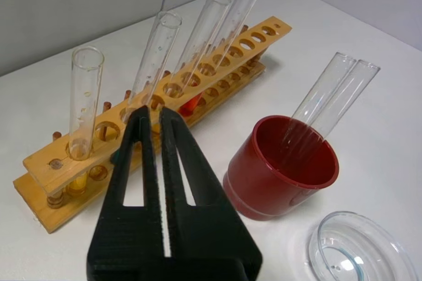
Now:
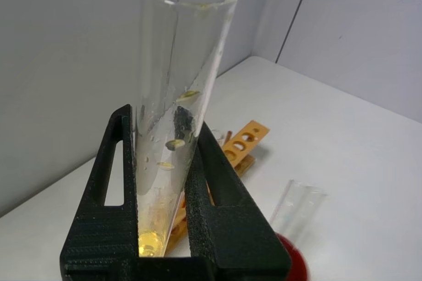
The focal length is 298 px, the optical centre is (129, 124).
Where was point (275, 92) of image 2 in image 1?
[287, 11]
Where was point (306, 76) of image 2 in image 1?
[321, 1]
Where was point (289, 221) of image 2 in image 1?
[322, 105]
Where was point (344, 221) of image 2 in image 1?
[355, 137]
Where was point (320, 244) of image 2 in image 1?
hidden
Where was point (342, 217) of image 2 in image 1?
[353, 134]
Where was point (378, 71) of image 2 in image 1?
out of view
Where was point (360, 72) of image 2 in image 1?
out of view
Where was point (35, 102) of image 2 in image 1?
out of view
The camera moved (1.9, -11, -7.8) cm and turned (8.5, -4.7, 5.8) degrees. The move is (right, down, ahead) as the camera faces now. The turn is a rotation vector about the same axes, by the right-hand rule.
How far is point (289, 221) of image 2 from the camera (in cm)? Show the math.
Same point in image 1: (322, 105)
Lens distortion: small
Corrected for the turn = (322, 105) rotated by (-8.5, 4.7, -5.8) degrees = (357, 128)
Shift in y = 128 - 221 = -93 px
Pixels from centre = 128 - 124 = 4 px
Depth = (focal length * move down - pixels from centre * move ahead) / shift = (298 * (-11) - 4 * (-7.8)) / (-93) = (-3278 - (-31.2)) / (-93) = -3246.8 / (-93) = 34.9 cm
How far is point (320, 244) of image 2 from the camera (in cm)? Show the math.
Same point in image 1: hidden, so can't triangulate
Estimated depth ~ 43.8 cm
